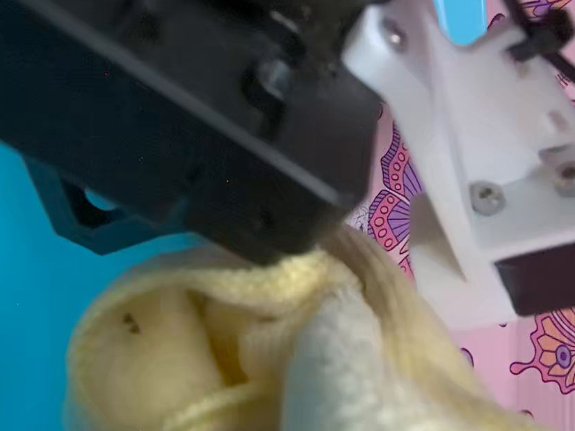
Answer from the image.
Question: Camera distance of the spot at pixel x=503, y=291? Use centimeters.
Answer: Approximately 10.7 centimeters.

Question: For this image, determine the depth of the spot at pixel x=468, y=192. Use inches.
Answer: I'd say 3.9 inches.

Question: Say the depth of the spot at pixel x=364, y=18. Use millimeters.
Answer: 72 millimeters from the camera.

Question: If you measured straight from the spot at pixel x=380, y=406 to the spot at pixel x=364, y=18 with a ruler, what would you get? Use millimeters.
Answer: Straight line: 52 millimeters.

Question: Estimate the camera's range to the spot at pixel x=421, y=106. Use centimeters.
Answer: The camera is 7.6 centimeters from the spot at pixel x=421, y=106.

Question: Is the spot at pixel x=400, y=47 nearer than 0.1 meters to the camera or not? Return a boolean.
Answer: True

